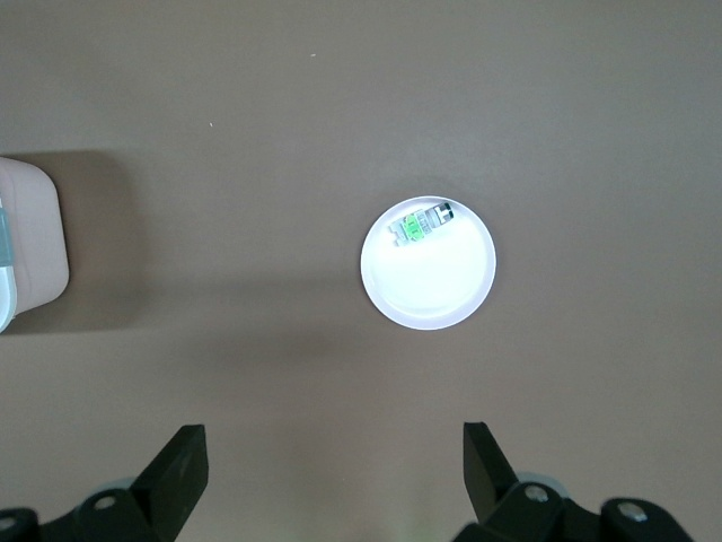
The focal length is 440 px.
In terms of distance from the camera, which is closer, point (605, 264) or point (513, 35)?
point (513, 35)

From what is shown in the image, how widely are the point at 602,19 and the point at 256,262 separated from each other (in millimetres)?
565

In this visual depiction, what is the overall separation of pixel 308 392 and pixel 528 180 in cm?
43.5

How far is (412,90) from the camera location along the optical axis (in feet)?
1.92

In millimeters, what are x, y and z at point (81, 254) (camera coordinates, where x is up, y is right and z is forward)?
(26, -409, 628)

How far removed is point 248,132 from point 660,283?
0.61 metres

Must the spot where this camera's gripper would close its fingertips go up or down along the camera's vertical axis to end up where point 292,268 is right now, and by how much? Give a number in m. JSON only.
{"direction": "up", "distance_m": 0.066}

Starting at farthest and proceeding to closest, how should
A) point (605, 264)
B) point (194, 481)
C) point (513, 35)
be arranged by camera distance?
point (605, 264) → point (513, 35) → point (194, 481)

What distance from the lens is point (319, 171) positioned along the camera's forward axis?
60.3 cm

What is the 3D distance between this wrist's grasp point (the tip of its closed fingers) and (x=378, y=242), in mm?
457

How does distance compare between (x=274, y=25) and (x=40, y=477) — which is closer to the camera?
(x=274, y=25)

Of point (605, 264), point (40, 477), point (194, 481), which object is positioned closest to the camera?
point (194, 481)

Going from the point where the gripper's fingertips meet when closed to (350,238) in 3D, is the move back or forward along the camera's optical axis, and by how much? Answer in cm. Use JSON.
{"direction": "forward", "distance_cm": 45.1}

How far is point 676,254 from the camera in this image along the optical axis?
1.978 feet

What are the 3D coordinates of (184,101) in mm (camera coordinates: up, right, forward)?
(235, -246, 595)

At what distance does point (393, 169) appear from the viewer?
59.9cm

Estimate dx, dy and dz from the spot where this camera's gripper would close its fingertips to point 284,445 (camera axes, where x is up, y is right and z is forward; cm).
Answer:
(-20.2, -10.8, 49.5)

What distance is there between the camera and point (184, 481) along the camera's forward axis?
0.13 metres

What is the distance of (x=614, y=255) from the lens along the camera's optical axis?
60.6 centimetres

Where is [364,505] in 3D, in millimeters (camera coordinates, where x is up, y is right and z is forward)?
(-358, 2, 668)

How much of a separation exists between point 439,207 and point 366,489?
0.44 meters

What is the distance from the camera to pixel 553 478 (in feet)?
2.14

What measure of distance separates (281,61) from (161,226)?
28.3cm

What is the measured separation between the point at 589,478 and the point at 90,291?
792mm

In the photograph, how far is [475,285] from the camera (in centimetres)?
61.4

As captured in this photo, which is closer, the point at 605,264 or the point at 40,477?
the point at 605,264

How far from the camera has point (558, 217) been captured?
60.1 cm
